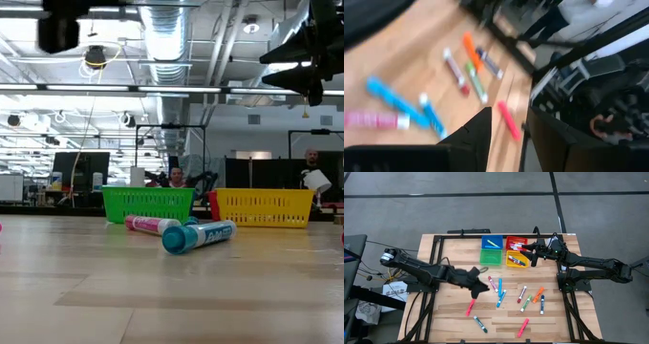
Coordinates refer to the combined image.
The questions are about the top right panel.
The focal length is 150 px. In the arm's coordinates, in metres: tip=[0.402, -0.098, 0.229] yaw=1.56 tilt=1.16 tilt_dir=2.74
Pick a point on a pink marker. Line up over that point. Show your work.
Pink marker: at (508, 121)
Spot straight below the gripper: (409, 167)
Gap right in the picture: about 0.219 m
Gap up in the picture: about 0.144 m
Picture right, in the arm's axes = (cos(yaw), sin(yaw)) = (cos(1.56), sin(1.56)) = (0.011, 1.000)
Picture up, in the arm's axes = (-sin(yaw), cos(yaw)) = (-1.000, 0.011)
Move = gap right * picture right + gap up * picture up = 0.219 * (0.011, 1.000) + 0.144 * (-1.000, 0.011) = (-0.142, 0.221) m
New position = tip + move = (0.402, -0.098) + (-0.142, 0.221) = (0.260, 0.123) m
Length of the move = sqrt((-0.142)^2 + 0.221^2) = 0.263 m
Lined up before moving (within 0.02 m)? 0.263 >= 0.02, so no
